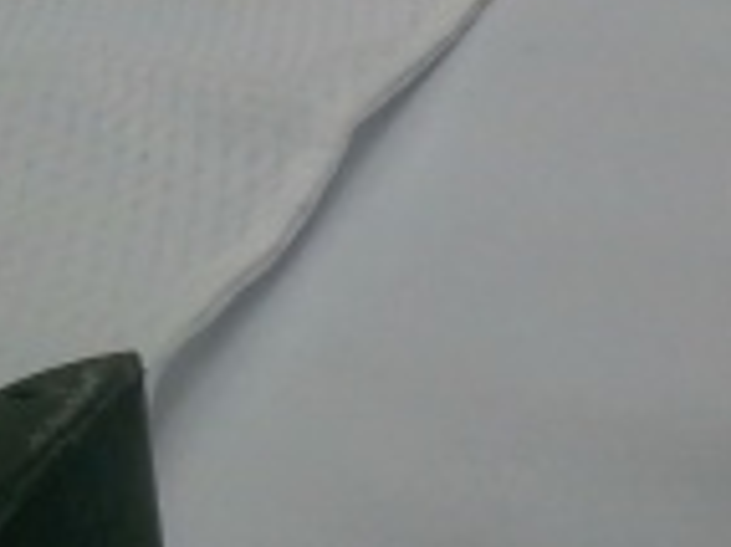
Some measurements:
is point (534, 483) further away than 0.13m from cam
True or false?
true
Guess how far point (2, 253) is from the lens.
about 0.262m
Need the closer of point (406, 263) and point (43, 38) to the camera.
point (406, 263)
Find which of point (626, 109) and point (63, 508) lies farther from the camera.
point (626, 109)
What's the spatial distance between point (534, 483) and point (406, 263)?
about 0.065m
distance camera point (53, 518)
about 0.083m
